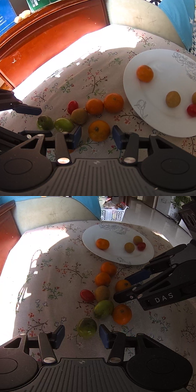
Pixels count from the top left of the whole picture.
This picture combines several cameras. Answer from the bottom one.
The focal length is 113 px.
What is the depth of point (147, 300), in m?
0.109
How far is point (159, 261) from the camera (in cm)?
14.3
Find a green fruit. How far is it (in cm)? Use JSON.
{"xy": [86, 328], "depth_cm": 14.8}
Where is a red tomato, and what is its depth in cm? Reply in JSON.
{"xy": [87, 295], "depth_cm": 19.1}
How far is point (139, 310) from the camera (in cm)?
18.3
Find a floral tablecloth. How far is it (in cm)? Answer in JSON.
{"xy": [55, 280], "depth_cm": 22.5}
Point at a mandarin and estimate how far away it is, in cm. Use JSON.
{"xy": [122, 285], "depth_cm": 18.4}
